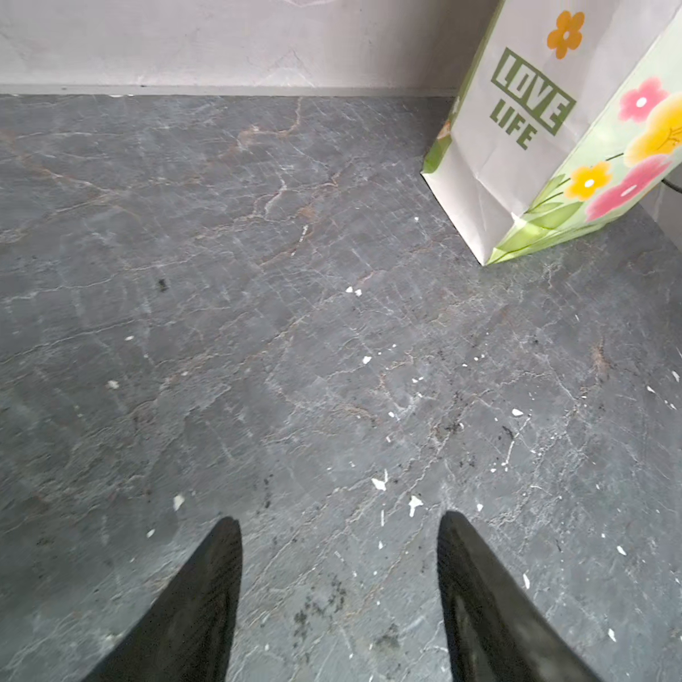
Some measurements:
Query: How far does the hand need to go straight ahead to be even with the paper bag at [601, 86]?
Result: 222 millimeters
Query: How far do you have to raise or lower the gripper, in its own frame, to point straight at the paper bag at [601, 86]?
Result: Up by 105 millimeters
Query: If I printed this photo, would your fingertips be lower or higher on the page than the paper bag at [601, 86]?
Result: Lower
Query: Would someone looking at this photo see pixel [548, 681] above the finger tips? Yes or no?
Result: No
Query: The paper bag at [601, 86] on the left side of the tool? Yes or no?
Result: No
